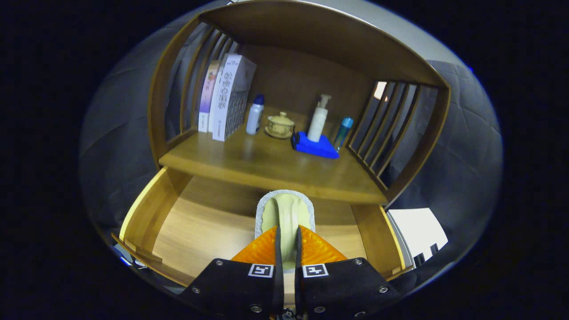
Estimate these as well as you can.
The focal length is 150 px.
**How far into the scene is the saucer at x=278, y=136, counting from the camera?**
The depth is 43.1 cm.

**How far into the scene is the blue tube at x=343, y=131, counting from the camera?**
The depth is 43.8 cm.

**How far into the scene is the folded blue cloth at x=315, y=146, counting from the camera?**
The depth is 41.8 cm.

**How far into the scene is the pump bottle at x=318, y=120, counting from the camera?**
The depth is 43.0 cm.

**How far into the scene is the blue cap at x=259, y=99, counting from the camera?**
The depth is 35.7 cm.

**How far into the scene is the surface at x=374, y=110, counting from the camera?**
The depth is 42.1 cm.

